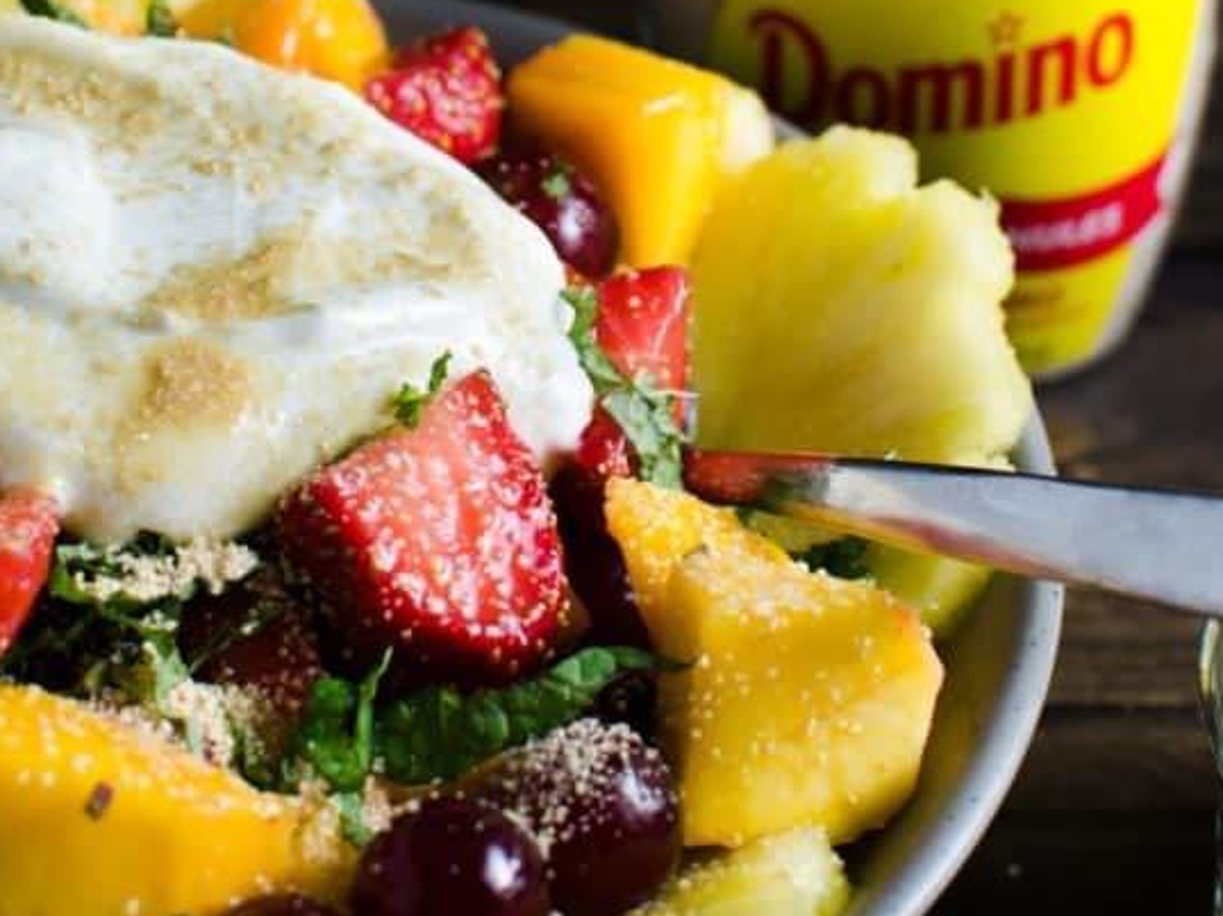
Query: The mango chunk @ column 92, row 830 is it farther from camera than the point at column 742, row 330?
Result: No
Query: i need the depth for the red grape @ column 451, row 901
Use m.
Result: Approximately 0.431m
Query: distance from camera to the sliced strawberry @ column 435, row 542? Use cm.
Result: Approximately 46.7cm
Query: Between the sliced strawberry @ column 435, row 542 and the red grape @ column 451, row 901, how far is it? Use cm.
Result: Approximately 4.5cm
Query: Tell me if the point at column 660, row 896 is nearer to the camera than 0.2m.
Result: No
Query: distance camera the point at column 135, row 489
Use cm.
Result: Approximately 47.0cm
